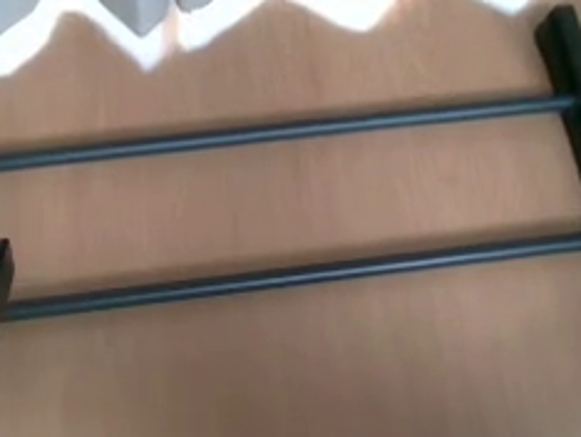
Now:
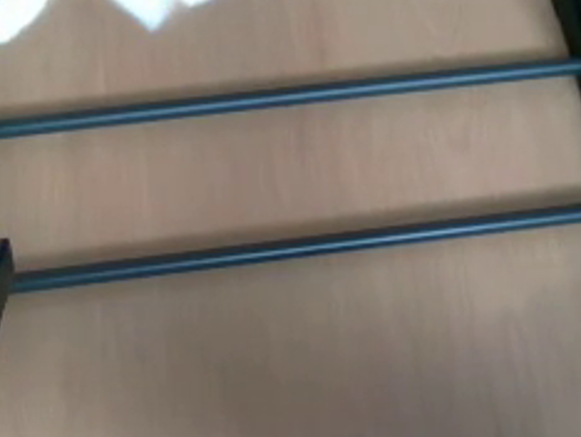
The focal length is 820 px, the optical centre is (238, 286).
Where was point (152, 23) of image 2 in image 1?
[151, 64]
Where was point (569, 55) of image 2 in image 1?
[553, 93]
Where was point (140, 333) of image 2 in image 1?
[139, 360]
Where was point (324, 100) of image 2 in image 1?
[318, 136]
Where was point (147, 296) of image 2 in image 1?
[146, 324]
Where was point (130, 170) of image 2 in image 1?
[130, 202]
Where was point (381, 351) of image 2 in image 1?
[374, 377]
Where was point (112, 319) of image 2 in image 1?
[112, 345]
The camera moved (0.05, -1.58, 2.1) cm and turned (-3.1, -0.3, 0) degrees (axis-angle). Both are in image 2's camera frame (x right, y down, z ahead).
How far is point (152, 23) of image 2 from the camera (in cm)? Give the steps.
Match in image 1: (151, 64)
Lens distortion: small
With the camera's turn undone = (151, 64) rotated by (3.1, 0.3, 0) degrees = (154, 16)
Parallax in y = 16 - 23 = -7 px, too small to triangulate
Estimated depth ~ 90.3 cm
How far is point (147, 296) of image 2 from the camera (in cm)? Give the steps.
Match in image 1: (146, 324)
Lens distortion: small
With the camera's turn undone = (146, 324) rotated by (3.1, 0.3, 0) degrees = (150, 280)
Parallax in y = 280 - 296 = -16 px
Pixels from centre = 280 - 286 = -6 px
Depth = (focal length * move down - pixels from centre * move ahead) / parallax = (820 * (-1.58) - (-6) * 2.1) / (-16) = (-1295.6 - (-12.6)) / (-16) = -1283 / (-16) = 80.2 cm
